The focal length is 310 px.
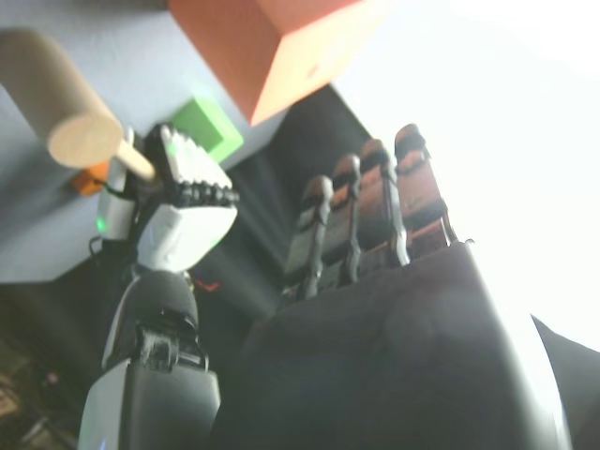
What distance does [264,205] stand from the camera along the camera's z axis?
2.792 ft

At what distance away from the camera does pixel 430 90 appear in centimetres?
55.5

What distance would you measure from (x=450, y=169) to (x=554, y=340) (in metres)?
0.517

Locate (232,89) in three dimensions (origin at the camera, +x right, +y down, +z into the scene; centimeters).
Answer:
(-6.3, -10.8, 22.1)

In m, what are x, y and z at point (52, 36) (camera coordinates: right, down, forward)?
(-0.164, -0.125, 0.183)

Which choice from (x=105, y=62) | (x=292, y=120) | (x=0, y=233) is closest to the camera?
(x=105, y=62)

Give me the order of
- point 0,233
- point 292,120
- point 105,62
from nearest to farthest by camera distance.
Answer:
point 105,62 < point 0,233 < point 292,120

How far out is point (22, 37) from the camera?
0.542 feet

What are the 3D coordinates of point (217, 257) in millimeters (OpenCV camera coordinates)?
(-270, 47, 811)

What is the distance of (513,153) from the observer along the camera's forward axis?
1.824 feet

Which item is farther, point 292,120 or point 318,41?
point 292,120

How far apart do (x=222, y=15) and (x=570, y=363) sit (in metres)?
0.965

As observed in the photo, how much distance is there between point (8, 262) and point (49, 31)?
40.8 centimetres

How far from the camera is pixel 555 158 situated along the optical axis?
0.525 m

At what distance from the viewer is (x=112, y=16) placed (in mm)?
198

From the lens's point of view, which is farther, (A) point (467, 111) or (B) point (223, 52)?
(A) point (467, 111)

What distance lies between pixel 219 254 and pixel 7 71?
0.673 meters

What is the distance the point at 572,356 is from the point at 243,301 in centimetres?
82.7

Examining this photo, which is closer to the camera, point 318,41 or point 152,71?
point 318,41

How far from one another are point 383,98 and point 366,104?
4.1 centimetres

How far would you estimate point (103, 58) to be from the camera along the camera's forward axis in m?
0.225

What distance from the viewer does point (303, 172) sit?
0.833 meters

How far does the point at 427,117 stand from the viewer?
1.922 ft
